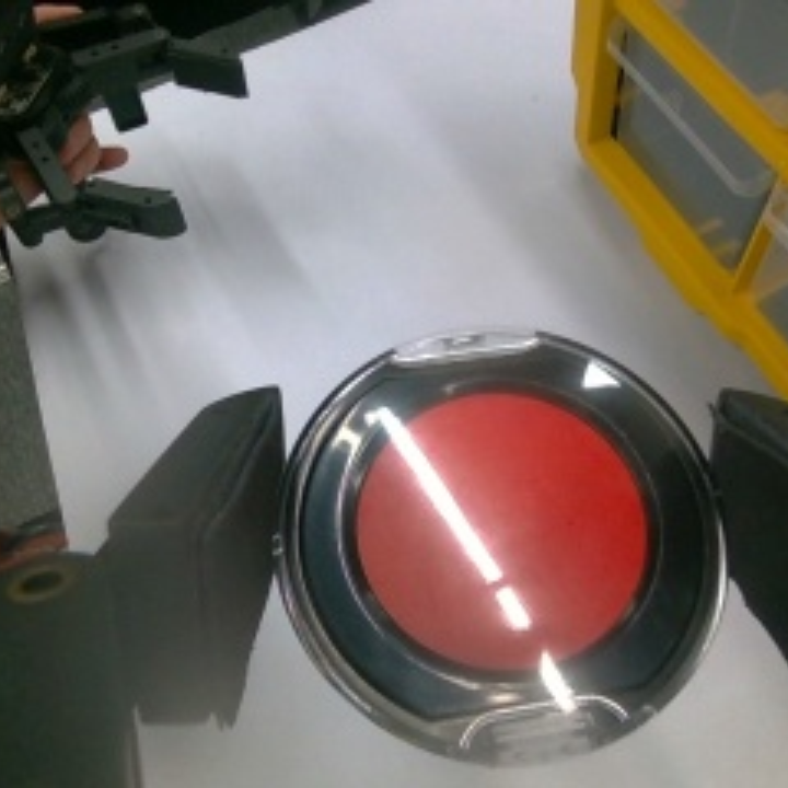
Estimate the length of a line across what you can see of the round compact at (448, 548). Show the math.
Physical size ≈ 5.7 cm
Opposite edges: (284, 548), (720, 548)
Size in pixels = 720 - 284 = 436 px
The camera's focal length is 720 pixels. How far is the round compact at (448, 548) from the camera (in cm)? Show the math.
Distance = focal length * physical size / size in pixels = 720 * 5.7 / 436 = 9.4 cm
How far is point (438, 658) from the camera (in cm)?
8.8
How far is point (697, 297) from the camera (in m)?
0.37
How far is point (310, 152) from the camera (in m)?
0.46
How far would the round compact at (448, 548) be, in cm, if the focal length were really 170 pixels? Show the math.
Distance = focal length * physical size / size in pixels = 170 * 5.7 / 436 = 2.2 cm
